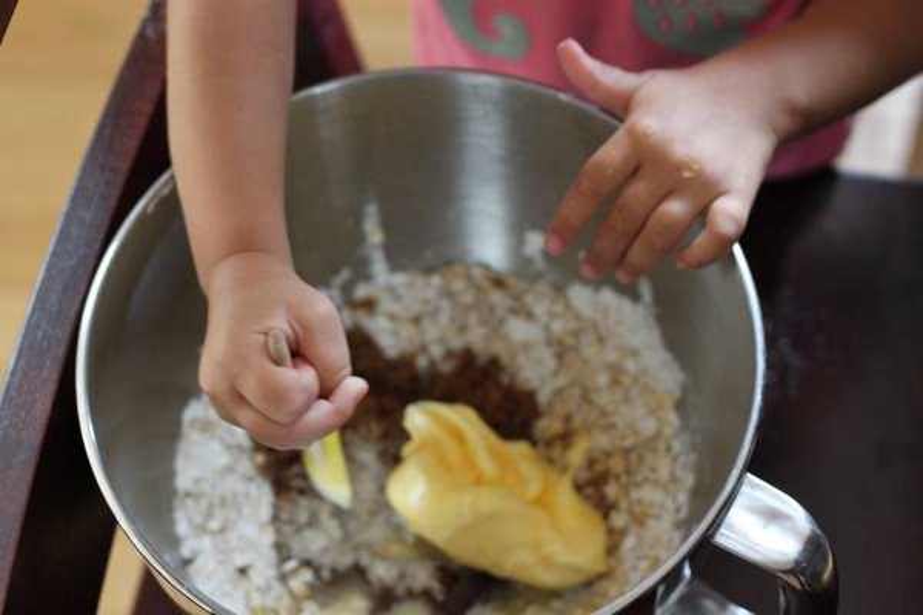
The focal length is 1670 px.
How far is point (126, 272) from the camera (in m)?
0.54
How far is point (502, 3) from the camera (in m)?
0.64
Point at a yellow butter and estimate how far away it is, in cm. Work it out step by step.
Pixel: (493, 501)
Edges: (403, 423), (602, 572)
Span in pixels = √((602 - 403)² + (572 - 423)²) = 249 px
Real span ≈ 8.5 cm
Distance = focal length · real span / span in pixels = 1670 · 8.5 / 249 = 57.0 cm
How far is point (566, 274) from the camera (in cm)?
62.5
